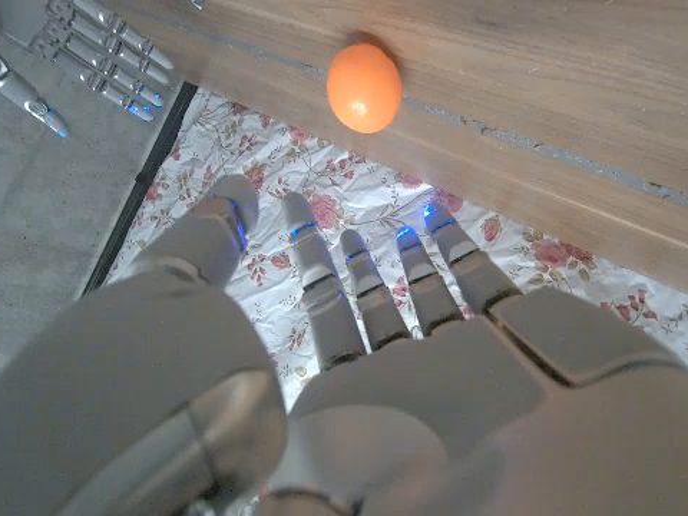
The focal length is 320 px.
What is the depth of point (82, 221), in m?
0.83
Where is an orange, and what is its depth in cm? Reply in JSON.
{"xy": [361, 80], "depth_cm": 29.8}
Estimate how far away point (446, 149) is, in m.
0.45
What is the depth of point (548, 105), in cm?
27.5
